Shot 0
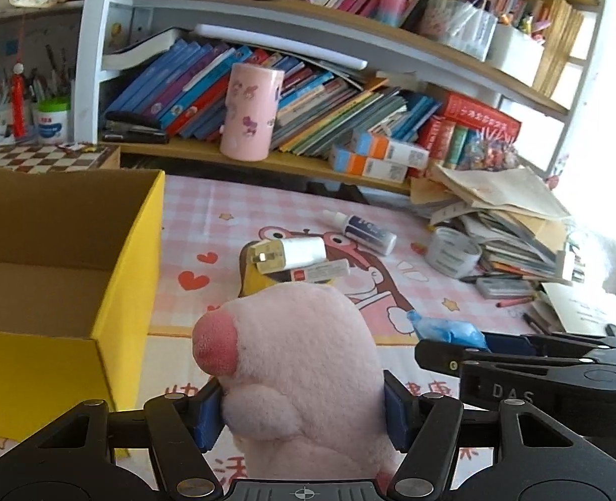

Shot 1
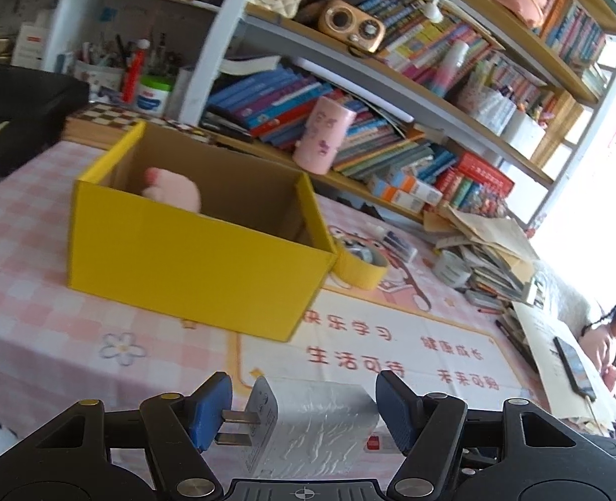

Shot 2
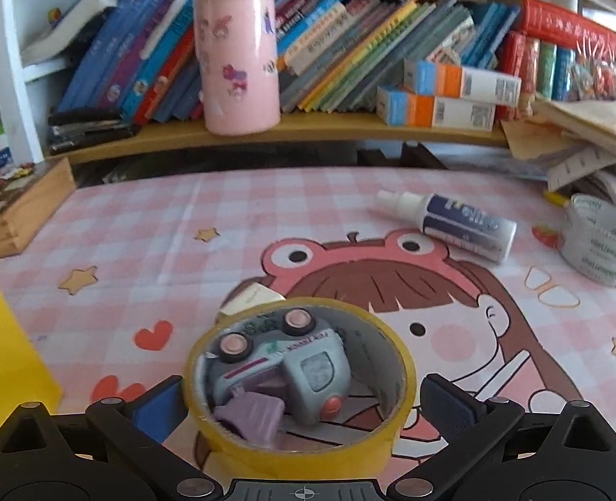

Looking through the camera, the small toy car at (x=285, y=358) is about 142 millimetres away.
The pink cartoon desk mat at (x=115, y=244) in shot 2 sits 285 millimetres from the camera.
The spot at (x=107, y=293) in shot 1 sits 316 millimetres from the camera.
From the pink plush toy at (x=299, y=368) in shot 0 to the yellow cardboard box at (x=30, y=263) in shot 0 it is 368 millimetres.
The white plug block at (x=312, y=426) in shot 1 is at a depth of 121 millimetres.
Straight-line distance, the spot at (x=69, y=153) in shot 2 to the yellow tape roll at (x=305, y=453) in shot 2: 461 millimetres.
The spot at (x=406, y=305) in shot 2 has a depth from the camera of 222 millimetres.
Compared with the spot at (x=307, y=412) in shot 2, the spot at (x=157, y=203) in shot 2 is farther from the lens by 206 millimetres.
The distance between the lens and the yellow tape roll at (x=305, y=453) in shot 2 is 105 millimetres.
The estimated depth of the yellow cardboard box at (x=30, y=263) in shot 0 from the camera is 322 millimetres.
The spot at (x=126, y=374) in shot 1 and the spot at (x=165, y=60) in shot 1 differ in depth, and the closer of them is the spot at (x=126, y=374) in shot 1.
